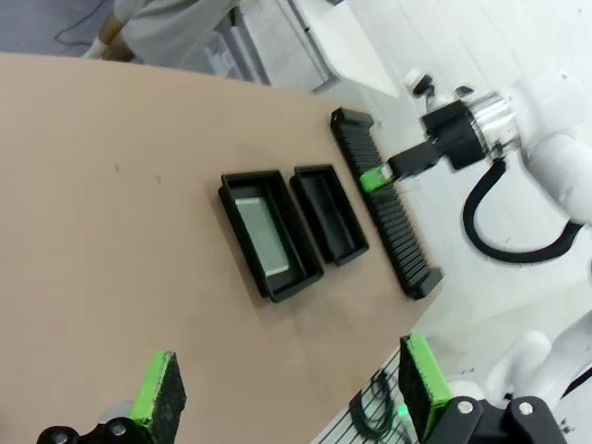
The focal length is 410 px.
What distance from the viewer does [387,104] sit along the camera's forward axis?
2.028 m

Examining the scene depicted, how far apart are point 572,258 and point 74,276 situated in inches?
77.18

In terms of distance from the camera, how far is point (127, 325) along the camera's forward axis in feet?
1.267

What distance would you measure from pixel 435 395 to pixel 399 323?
0.756 m

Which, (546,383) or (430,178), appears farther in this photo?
(430,178)

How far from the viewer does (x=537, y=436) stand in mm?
76

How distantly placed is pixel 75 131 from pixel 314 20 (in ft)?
3.178

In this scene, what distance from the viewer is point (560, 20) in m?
1.442

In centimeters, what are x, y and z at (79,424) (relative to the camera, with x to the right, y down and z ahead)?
(-19.7, 18.2, 30.4)

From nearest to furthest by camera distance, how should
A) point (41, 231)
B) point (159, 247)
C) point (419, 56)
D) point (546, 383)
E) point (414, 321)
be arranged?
point (41, 231) → point (159, 247) → point (546, 383) → point (414, 321) → point (419, 56)

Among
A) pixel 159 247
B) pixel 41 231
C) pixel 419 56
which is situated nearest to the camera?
pixel 41 231

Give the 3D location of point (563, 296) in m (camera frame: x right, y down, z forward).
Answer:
(1.279, 0.353, 1.651)

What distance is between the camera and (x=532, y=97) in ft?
1.523

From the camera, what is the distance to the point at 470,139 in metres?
0.498

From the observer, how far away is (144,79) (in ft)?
1.744

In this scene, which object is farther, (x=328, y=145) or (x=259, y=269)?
(x=328, y=145)

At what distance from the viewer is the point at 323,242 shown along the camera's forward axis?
0.702 m

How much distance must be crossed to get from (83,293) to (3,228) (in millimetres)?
102

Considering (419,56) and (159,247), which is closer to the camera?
(159,247)

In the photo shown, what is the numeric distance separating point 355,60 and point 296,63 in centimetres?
107.4

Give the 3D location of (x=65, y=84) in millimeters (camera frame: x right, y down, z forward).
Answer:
(-280, -167, 423)

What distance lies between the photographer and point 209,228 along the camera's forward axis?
0.529m

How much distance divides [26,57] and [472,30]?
1911mm
